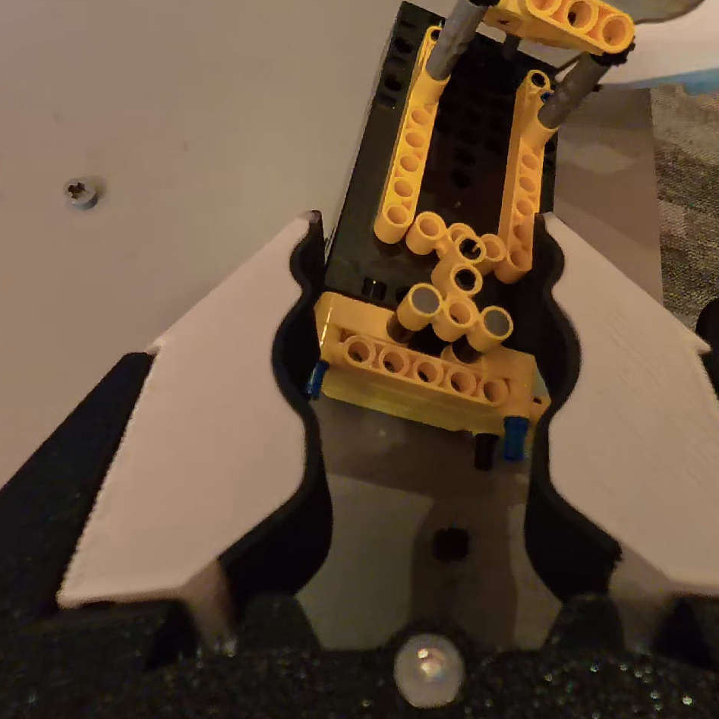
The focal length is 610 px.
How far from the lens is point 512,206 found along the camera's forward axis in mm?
147

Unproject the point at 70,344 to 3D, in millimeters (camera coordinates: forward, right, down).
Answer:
(156, -67, -6)

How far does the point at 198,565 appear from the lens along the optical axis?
70mm

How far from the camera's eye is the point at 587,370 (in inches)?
3.42

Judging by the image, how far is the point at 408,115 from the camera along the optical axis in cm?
14.7

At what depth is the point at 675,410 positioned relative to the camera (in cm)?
7.9

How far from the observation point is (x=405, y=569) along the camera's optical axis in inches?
6.17

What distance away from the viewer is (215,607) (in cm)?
7.0

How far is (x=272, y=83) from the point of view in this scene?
0.187 metres

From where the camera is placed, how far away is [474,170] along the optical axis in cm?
15.4

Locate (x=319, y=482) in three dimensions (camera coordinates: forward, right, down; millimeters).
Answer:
(78, -4, 14)
